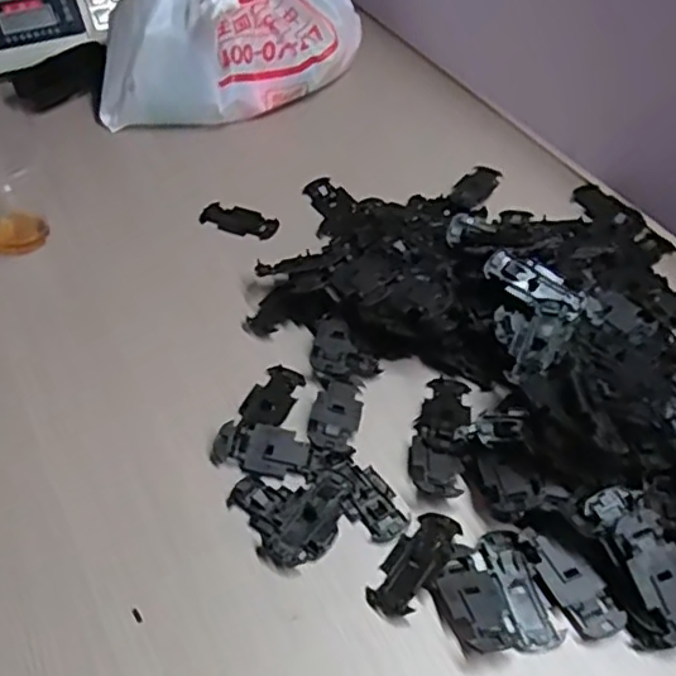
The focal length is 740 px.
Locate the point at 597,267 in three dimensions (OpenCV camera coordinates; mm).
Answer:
(187, -50, 554)

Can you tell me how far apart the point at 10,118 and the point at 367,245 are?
421 millimetres

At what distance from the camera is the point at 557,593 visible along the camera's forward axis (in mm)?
382

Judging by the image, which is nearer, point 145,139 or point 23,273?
point 23,273

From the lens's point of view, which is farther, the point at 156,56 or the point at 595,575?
the point at 156,56

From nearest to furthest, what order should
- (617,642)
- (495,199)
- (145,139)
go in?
(617,642) → (495,199) → (145,139)

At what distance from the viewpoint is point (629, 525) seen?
38.2cm

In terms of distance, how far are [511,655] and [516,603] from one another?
0.089ft

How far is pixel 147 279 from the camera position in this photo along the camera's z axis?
0.618 metres

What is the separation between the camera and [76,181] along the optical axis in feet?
2.243

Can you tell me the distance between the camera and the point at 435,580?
15.20 inches

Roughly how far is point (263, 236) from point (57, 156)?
0.245 metres

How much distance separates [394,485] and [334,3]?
536 mm

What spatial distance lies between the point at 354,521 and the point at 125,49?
507 mm

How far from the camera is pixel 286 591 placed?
0.380 meters

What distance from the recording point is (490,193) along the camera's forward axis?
2.114 feet

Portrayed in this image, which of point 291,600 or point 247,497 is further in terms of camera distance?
point 247,497

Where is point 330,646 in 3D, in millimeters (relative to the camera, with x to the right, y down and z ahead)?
(-4, 154, 360)

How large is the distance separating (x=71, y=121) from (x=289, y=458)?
1.531 feet

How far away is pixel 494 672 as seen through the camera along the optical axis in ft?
1.178

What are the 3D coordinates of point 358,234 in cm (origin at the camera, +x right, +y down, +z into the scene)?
(1.4, -7.7, 56.0)

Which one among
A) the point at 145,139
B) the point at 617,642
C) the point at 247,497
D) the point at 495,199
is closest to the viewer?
the point at 617,642

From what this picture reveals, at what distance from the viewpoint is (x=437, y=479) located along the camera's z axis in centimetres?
42.0
